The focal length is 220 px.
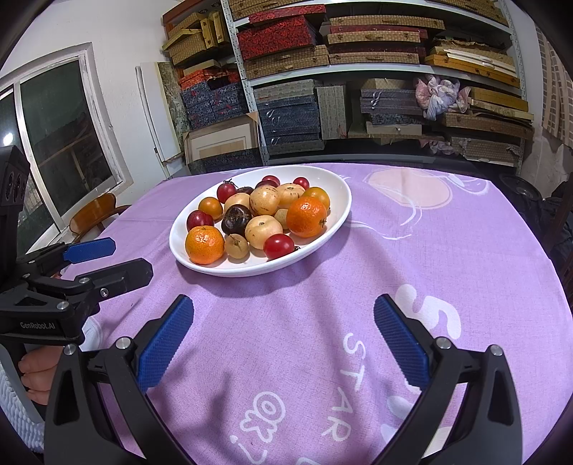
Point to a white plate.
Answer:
(333, 222)

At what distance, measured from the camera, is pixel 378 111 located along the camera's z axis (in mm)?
1056

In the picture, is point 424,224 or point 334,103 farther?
point 334,103

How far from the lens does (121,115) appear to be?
1011mm

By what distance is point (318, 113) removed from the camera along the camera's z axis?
1.22m

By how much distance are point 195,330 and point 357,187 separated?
1.034 ft

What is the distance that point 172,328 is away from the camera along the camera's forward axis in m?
0.08

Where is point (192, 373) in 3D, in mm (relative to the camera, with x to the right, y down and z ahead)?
(-82, 124, 157)

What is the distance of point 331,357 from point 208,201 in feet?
0.91

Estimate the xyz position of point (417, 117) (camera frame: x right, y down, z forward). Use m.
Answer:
(0.788, -0.695, 0.982)

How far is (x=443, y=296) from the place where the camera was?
166mm

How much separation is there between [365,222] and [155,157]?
161.2 centimetres

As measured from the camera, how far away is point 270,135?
1403 millimetres

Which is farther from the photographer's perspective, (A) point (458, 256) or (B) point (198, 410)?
(A) point (458, 256)

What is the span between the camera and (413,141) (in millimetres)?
1135

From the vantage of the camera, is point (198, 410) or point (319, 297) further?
point (319, 297)

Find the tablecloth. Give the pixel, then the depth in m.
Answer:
(429, 250), 0.214 m

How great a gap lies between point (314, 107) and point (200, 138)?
851mm

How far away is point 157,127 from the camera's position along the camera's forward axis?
1298 millimetres
